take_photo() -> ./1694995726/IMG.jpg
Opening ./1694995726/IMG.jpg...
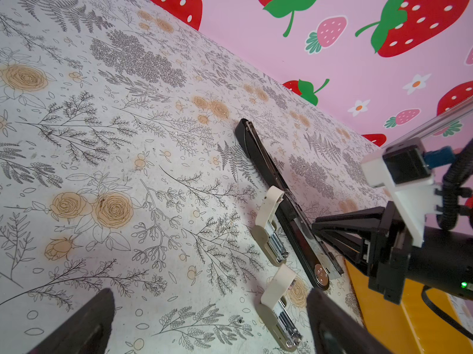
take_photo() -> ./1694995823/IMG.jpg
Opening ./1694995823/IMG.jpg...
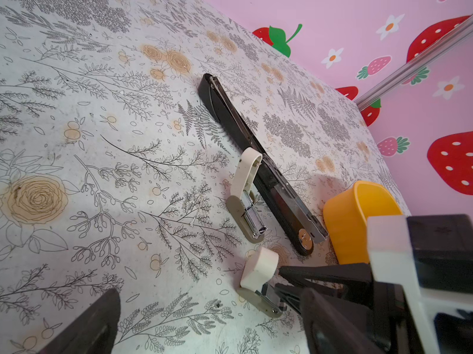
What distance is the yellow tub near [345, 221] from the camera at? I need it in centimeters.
32.9

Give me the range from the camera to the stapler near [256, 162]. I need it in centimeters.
21.8

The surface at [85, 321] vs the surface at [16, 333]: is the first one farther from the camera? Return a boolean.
false

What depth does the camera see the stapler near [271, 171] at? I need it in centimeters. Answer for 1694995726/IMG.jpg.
34.2

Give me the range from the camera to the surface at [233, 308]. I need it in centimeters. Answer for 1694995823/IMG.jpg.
20.2

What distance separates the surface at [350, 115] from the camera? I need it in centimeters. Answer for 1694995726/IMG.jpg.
77.2

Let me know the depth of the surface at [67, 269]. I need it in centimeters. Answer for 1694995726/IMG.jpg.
15.4

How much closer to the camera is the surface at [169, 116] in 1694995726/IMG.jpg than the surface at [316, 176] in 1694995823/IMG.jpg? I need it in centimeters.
11.4

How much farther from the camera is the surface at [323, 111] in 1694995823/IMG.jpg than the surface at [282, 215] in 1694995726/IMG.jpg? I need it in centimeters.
26.8

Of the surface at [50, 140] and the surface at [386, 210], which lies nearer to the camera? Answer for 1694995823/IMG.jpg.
surface at [50, 140]

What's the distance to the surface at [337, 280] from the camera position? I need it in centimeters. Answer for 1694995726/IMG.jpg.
34.5

